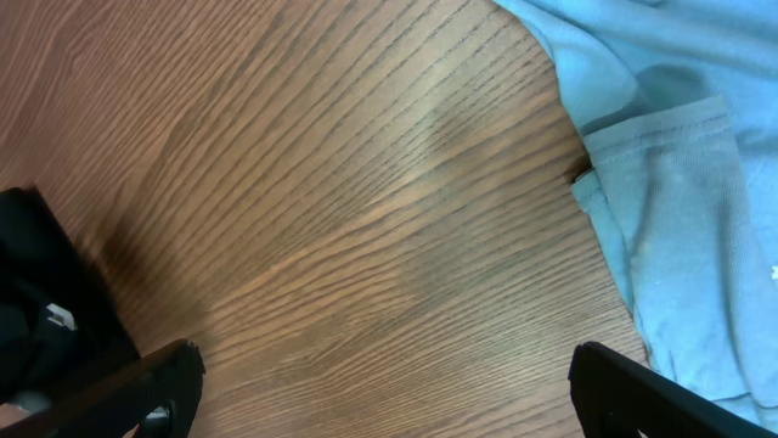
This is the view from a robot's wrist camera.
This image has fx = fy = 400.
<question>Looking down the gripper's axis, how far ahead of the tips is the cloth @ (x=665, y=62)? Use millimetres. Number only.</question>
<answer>117</answer>
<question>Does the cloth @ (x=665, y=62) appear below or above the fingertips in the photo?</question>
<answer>above</answer>
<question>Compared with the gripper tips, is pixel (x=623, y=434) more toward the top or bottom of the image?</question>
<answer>bottom</answer>
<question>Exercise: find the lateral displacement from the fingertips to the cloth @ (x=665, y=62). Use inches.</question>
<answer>right 5</answer>
